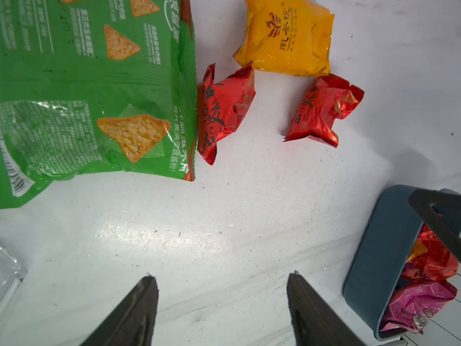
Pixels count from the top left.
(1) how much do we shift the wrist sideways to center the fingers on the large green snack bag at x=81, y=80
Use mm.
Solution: Left by 71 mm
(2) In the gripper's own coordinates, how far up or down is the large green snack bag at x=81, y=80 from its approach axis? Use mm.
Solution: Up by 81 mm
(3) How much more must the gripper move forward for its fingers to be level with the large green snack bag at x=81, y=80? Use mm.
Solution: 53 mm
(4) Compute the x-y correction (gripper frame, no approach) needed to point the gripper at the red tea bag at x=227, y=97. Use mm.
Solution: Right by 11 mm and up by 68 mm
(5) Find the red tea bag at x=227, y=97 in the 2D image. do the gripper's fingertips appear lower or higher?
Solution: Lower
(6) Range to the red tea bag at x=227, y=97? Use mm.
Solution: 144 mm
